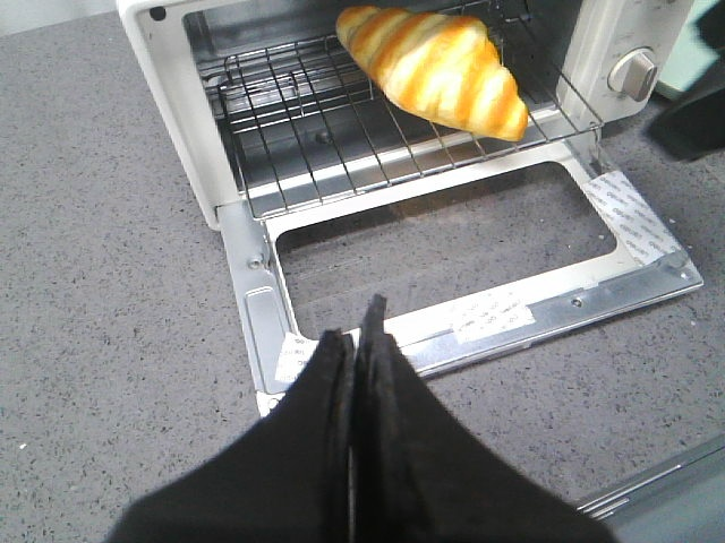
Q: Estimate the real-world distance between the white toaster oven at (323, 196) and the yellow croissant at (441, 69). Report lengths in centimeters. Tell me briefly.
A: About 11.8 centimetres apart.
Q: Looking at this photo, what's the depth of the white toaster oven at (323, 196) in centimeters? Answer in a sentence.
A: The depth is 39.9 centimetres.
